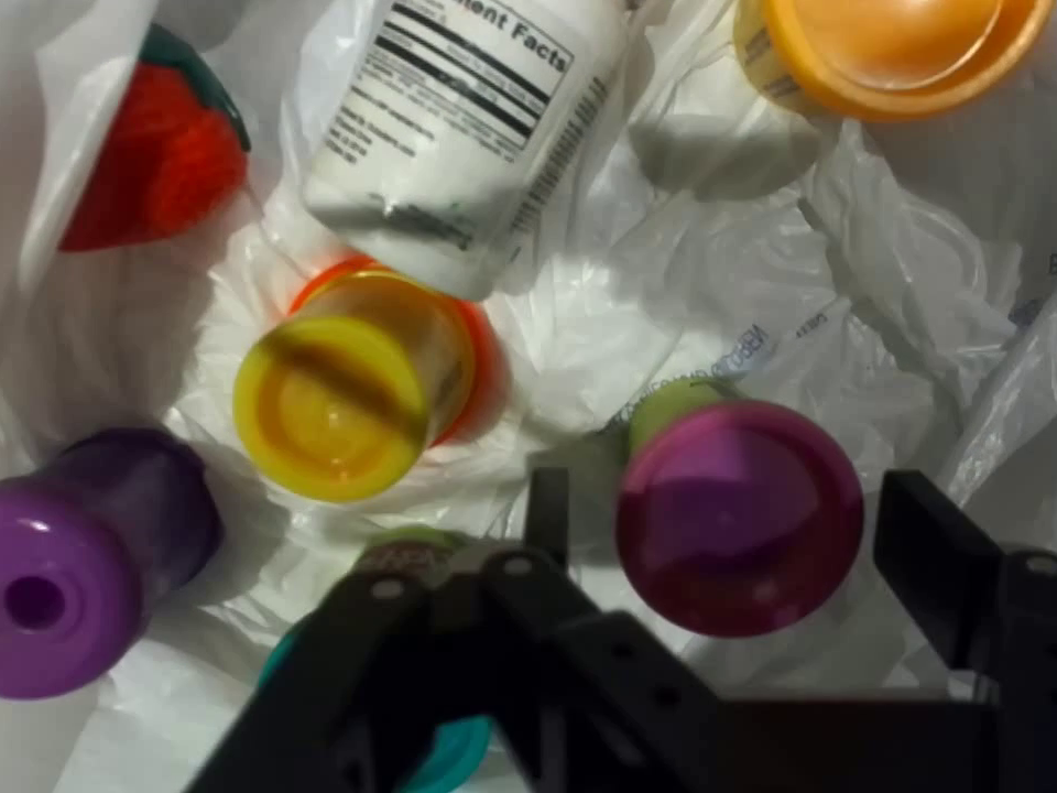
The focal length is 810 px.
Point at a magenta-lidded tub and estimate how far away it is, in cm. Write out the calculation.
Pixel: (740, 514)
Opposite edges: (638, 593), (837, 444)
Span in pixels = sqrt((837 - 638)**2 + (593 - 444)**2) = 249 px
Real span ~ 5.1 cm
Depth = focal length * real span / span in pixels = 810 * 5.1 / 249 = 16.6 cm
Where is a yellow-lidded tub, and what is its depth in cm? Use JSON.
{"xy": [331, 408], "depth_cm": 15.5}
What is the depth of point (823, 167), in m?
0.20
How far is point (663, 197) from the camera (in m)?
0.20
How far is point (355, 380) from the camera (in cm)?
15.4
